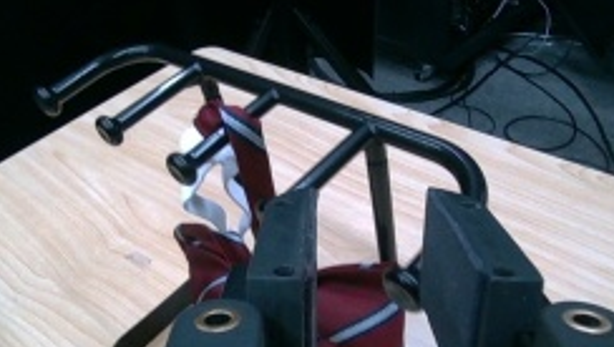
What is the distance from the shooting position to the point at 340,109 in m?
0.193

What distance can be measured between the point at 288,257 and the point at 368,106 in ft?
1.532

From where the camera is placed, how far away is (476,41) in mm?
1683

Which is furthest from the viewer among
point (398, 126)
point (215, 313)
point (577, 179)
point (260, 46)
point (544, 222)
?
point (260, 46)

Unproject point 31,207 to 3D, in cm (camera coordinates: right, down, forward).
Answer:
(-24.2, 3.1, 48.8)

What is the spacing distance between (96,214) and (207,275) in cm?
22.2

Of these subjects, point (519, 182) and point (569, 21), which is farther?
point (569, 21)

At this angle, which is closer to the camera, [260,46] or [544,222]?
[544,222]

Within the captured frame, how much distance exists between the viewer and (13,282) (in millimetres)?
419

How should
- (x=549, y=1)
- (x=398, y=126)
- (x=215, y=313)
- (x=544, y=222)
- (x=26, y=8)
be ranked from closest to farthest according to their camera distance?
(x=215, y=313) < (x=398, y=126) < (x=544, y=222) < (x=26, y=8) < (x=549, y=1)

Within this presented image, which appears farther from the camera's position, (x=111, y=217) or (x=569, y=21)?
(x=569, y=21)

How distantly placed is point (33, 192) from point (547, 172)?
44.6cm

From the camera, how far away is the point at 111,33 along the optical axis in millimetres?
1248

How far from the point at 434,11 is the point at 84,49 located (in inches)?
35.92

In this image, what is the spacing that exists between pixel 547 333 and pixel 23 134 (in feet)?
4.109

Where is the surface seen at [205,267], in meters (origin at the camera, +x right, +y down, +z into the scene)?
(-0.053, 0.050, 0.284)

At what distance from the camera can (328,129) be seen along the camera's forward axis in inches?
20.33

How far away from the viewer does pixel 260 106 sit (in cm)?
20.4

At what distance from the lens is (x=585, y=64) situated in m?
1.715

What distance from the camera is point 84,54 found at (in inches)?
47.91

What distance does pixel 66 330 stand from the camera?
1.232 ft

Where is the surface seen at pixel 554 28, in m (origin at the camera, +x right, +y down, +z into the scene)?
(0.806, -0.467, 1.781)

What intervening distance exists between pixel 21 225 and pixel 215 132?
353mm
